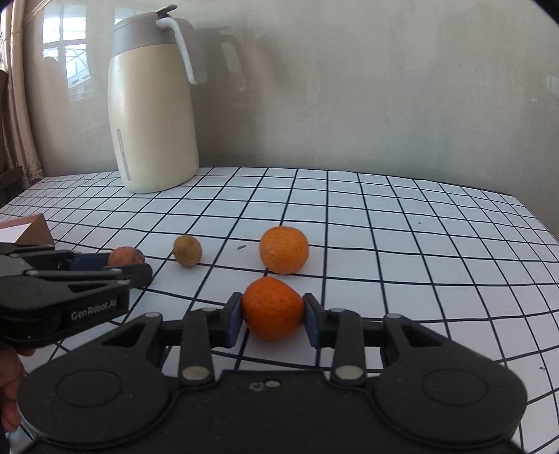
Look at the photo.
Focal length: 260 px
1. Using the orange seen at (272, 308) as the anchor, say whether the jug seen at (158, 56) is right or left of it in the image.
Left
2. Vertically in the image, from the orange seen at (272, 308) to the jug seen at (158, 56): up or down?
Up
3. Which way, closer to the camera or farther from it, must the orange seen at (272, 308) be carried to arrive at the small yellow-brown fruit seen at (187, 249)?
Farther
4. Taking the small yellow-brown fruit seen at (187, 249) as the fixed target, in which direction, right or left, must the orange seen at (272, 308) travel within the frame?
Left
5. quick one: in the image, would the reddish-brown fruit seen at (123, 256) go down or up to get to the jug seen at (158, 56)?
Up
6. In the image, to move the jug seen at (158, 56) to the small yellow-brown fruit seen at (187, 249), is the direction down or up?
Down
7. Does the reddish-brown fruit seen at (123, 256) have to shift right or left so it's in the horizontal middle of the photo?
Right
